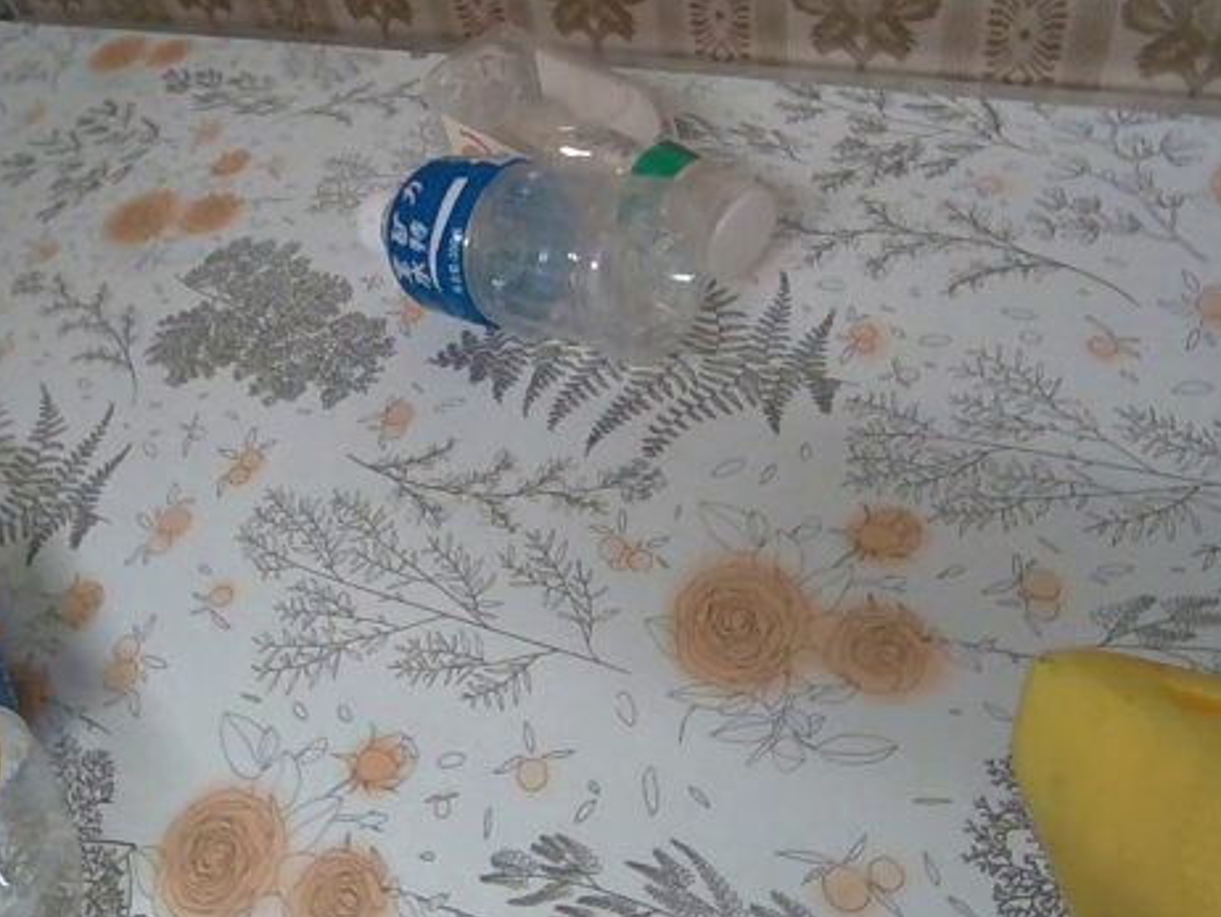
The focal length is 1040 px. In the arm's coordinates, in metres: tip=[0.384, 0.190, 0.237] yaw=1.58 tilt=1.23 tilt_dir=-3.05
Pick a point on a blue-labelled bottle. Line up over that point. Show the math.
Blue-labelled bottle: pixel (577, 241)
Where the gripper would land: below the picture
Error right in the picture ≈ -0.003 m
Error up in the picture ≈ 0.230 m
Picture right, in the arm's axes = (cos(yaw), sin(yaw)) = (cos(1.58), sin(1.58)) = (-0.009, 1.000)
Picture up, in the arm's axes = (-sin(yaw), cos(yaw)) = (-1.000, -0.009)
Move = error right · picture right + error up · picture up = -0.003 · (-0.009, 1.000) + 0.230 · (-1.000, -0.009) = (-0.230, -0.005) m
New position = tip + move = (0.384, 0.190) + (-0.230, -0.005) = (0.154, 0.185) m
Length of the move = √((-0.230)² + (-0.005)²) = 0.230 m
Already lined up (within 0.02 m)? 0.230 ≥ 0.02, so no
